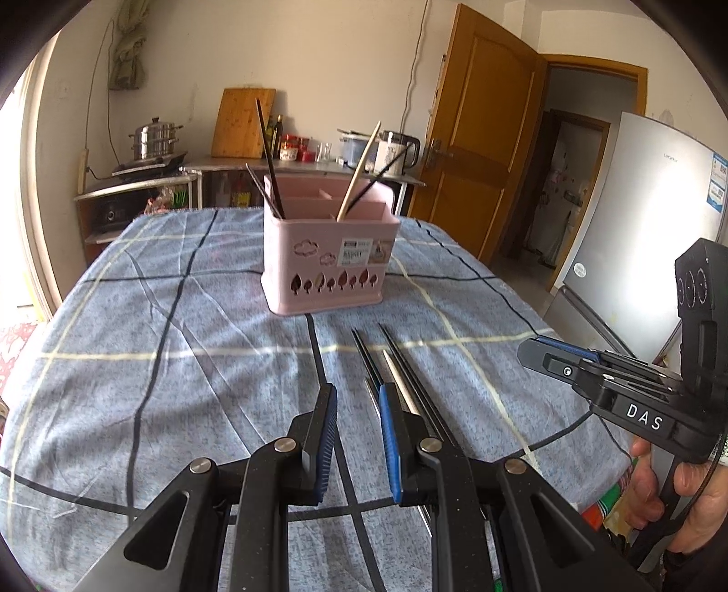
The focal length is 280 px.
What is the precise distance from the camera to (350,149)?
1331mm

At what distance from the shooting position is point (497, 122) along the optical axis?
123.2 cm

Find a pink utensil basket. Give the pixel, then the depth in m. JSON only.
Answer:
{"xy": [326, 260], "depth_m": 0.296}

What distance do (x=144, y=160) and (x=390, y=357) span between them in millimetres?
1450

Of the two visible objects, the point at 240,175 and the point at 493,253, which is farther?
the point at 493,253

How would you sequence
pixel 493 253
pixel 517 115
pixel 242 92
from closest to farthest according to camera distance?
pixel 242 92 → pixel 517 115 → pixel 493 253

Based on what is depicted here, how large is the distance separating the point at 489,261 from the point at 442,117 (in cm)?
112.3

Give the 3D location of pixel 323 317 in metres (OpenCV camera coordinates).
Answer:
(-0.042, -0.001, 0.314)

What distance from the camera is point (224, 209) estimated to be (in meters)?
0.55

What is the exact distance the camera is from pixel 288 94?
117.9cm

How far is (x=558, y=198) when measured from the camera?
2.77m

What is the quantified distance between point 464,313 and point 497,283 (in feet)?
0.56

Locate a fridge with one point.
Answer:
(637,228)

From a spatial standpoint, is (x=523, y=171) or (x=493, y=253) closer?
(x=523, y=171)

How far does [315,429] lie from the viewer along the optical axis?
0.283 ft

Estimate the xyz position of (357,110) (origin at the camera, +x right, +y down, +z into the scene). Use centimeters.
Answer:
(-1.6, -125.3, 134.8)

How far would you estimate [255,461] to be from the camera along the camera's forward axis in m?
0.07

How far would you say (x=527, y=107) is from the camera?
46.06 inches

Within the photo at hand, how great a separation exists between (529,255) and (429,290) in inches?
137.28
